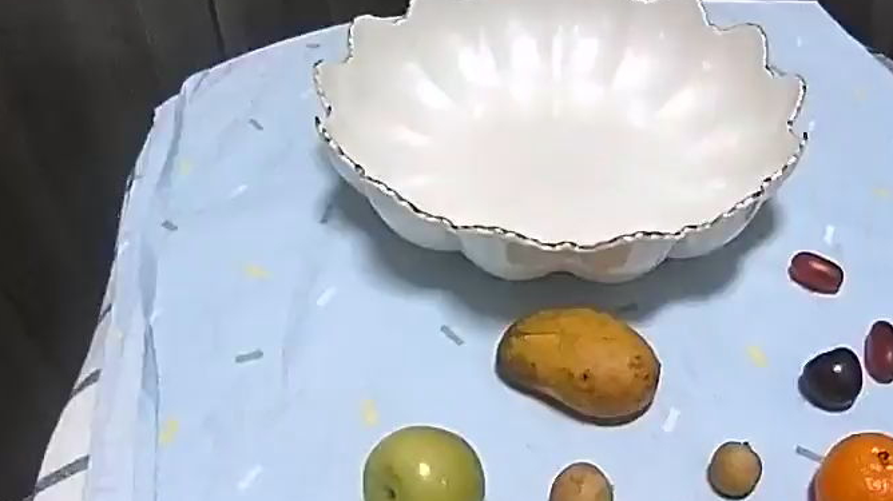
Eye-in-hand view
Q1. After a quarter turn clockwise of the image, which of the green apple or the red grape @ column 885, row 349 lies closer to the left edge?
A: the red grape
B: the green apple
A1. B

Q2. Suppose two grippers wait at opposite side edges of the image. Which one, left or right, has the shorter reach to the red grape @ column 885, row 349?
A: left
B: right
A2. B

Q3. After a quarter turn counterclockwise, is the red grape @ column 885, row 349 above or below the green apple?
A: below
B: above
A3. B

Q4. If a tracker's offset is estimated x minus true x (rightward positive), and it put the estimate on the green apple when the truth was the mango, is the offset negative or positive?
A: positive
B: negative
A4. B

